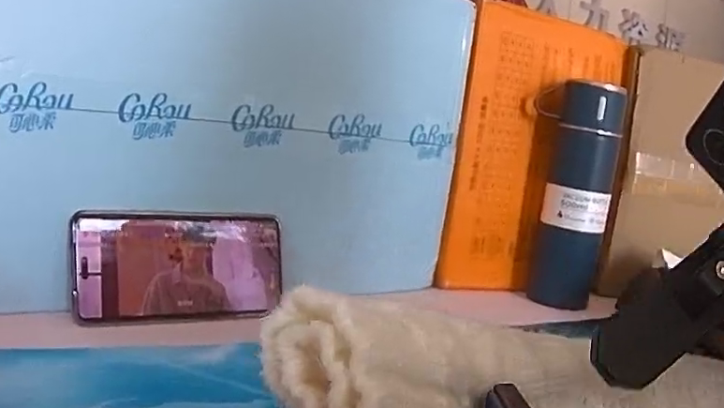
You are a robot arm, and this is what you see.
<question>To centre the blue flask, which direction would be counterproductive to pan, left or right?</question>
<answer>Left</answer>
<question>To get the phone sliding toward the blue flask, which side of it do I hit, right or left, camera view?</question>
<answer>Left</answer>
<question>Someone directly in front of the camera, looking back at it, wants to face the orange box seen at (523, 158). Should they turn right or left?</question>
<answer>Left</answer>
